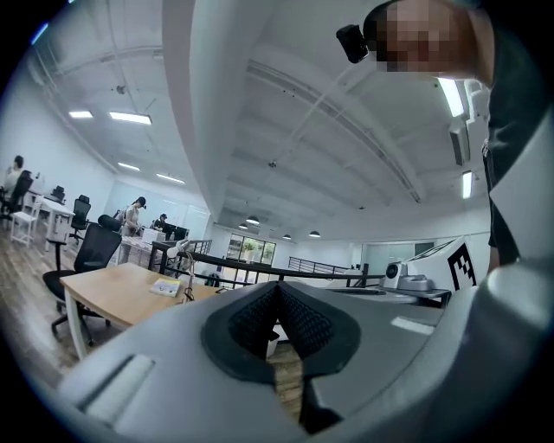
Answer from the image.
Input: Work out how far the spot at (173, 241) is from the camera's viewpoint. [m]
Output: 1.64 meters.
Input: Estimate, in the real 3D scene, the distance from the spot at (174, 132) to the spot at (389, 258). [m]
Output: 9.64 meters.
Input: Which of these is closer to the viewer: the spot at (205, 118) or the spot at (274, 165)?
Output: The spot at (205, 118).
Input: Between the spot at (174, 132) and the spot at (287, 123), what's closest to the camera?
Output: The spot at (287, 123).
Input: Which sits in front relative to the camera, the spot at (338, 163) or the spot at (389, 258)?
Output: The spot at (338, 163).
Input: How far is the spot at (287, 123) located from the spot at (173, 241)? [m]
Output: 2.93 meters.
